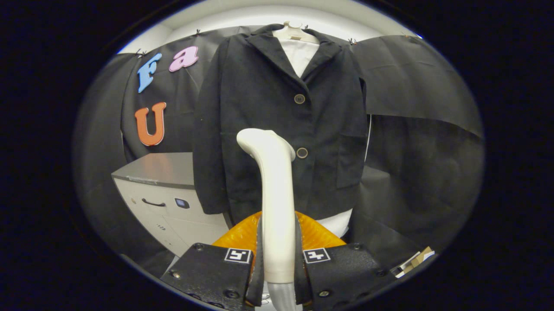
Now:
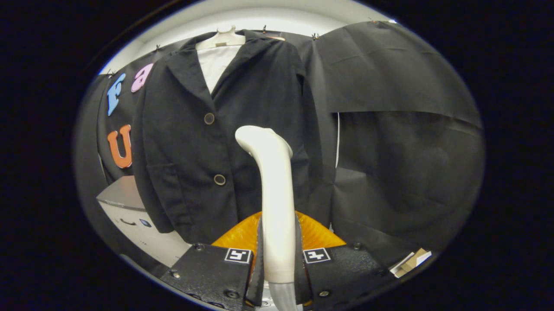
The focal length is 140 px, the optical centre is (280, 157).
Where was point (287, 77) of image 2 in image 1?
[353, 79]
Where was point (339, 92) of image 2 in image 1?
[374, 96]
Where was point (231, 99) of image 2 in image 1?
[316, 87]
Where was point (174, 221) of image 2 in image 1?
[236, 198]
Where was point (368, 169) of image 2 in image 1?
[391, 169]
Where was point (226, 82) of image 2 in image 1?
[314, 72]
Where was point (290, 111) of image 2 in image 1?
[358, 107]
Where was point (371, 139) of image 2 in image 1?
[398, 142]
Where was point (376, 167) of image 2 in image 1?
[399, 167]
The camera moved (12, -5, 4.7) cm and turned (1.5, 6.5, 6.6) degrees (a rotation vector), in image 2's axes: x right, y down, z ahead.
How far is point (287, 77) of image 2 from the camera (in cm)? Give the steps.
Same point in image 1: (353, 79)
Lens distortion: too large to triangulate
Estimated depth ≈ 25.0 cm
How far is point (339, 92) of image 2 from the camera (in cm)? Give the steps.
Same point in image 1: (374, 96)
Lens distortion: too large to triangulate
Estimated depth ≈ 66.2 cm
